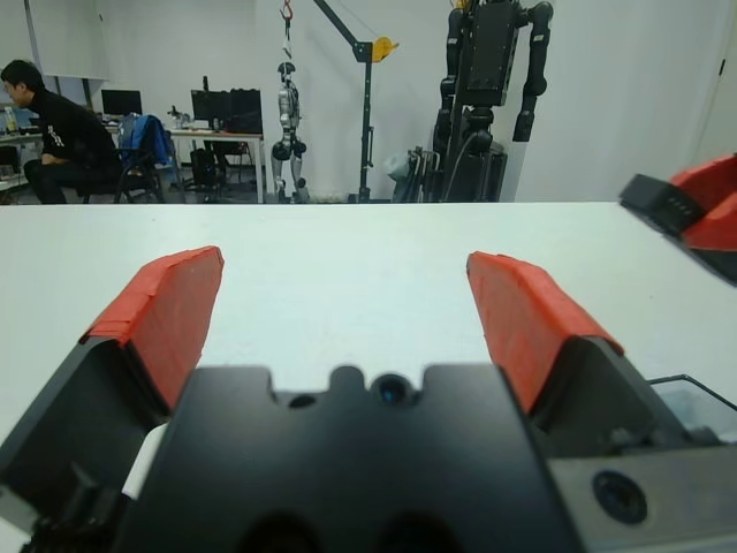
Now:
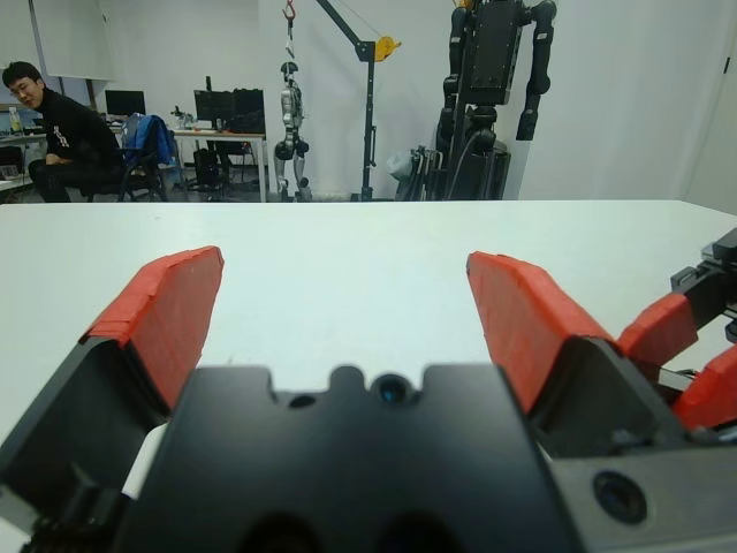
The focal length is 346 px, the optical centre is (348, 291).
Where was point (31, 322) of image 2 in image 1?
[29, 323]
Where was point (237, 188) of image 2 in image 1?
[234, 188]
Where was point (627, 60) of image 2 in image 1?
[622, 62]
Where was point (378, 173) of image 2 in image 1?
[375, 173]
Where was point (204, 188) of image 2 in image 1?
[201, 188]
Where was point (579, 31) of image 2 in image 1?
[575, 33]
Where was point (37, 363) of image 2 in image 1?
[35, 364]
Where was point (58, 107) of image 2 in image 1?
[52, 107]
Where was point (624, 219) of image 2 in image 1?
[620, 220]
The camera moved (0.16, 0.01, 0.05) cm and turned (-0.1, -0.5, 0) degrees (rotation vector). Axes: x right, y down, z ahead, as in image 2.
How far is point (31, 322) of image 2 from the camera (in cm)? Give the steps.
In image 1: (29, 323)
Lens distortion: small
Without the rotation = (29, 323) rotated by (0.1, 0.5, 0) degrees = (35, 322)
Disparity in x = 35 - 31 = 4 px, too small to triangulate
Estimated depth ~ 27.0 cm
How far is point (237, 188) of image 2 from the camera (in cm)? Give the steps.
In image 1: (234, 188)
Lens distortion: small
Without the rotation = (234, 188) rotated by (0.1, 0.5, 0) degrees = (237, 188)
Disparity in x = 237 - 237 = 0 px, too small to triangulate
Estimated depth ~ 324.5 cm
